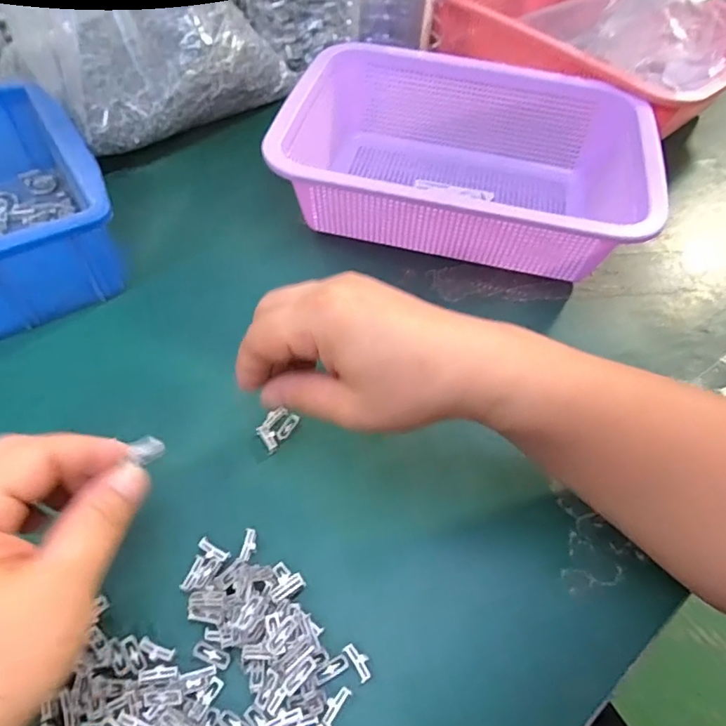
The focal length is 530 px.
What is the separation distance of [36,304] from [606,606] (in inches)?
14.45

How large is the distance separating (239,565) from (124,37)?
1.285 ft

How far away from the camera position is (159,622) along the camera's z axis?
0.808ft

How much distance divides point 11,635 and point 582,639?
0.782 feet

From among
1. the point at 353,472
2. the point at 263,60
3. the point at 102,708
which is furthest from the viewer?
the point at 263,60

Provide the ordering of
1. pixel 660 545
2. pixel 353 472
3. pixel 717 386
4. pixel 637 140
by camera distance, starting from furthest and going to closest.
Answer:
pixel 637 140, pixel 717 386, pixel 353 472, pixel 660 545

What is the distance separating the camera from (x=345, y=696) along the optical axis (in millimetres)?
231

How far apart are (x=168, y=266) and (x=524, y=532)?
294 millimetres

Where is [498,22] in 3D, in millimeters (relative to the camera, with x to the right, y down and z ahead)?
(121, -305, 476)

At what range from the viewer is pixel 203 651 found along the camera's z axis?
23.8 cm

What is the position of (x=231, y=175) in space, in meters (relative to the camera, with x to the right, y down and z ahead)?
(-0.112, -0.160, 0.454)

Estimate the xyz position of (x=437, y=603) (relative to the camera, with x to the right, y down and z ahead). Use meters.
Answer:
(0.037, 0.118, 0.260)

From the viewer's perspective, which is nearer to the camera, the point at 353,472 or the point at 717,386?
the point at 353,472

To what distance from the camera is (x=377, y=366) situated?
218 millimetres

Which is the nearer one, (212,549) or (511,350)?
(511,350)

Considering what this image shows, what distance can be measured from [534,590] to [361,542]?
9.0 centimetres

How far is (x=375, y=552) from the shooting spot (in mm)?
274

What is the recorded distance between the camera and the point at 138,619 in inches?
9.71

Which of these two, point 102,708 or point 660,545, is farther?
point 660,545

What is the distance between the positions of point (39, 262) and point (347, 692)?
287 millimetres

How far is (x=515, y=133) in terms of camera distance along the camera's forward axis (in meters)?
0.457

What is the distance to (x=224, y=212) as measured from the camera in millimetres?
425

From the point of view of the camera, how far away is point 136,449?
224mm
